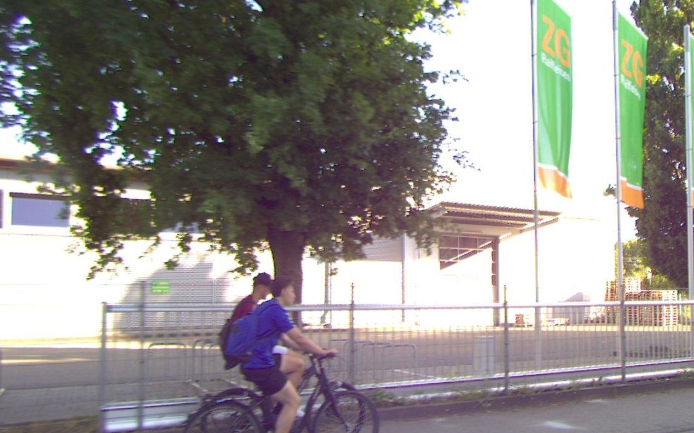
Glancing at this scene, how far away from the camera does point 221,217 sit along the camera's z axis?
22.9 ft

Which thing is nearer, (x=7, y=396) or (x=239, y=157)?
(x=239, y=157)

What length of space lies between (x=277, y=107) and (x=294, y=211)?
5.84 feet

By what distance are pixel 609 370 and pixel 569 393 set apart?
1.45 m

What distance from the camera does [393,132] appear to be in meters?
8.21

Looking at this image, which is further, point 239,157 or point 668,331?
point 668,331

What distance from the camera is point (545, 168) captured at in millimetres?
10581

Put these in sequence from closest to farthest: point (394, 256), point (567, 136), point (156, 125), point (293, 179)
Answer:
point (293, 179) → point (156, 125) → point (567, 136) → point (394, 256)

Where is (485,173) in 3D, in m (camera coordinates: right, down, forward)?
(7.82, -2.34, 34.03)

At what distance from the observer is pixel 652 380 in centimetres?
974

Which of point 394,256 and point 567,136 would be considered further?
point 394,256

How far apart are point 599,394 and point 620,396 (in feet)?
1.08

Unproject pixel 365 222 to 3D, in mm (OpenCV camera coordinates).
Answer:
(299, 87, 9273)

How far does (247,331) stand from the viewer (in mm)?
5568

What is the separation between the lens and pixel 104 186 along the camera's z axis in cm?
1039

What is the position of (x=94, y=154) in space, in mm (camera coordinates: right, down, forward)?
(-3782, -866, 10236)

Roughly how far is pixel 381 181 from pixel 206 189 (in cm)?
233

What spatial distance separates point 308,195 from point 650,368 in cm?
697

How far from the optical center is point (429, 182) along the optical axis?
946 centimetres

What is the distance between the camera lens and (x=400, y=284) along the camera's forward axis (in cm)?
3143

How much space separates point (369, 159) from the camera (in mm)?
8482

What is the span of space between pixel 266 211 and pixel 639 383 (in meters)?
6.68

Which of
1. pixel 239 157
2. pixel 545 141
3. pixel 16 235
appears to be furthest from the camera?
pixel 16 235
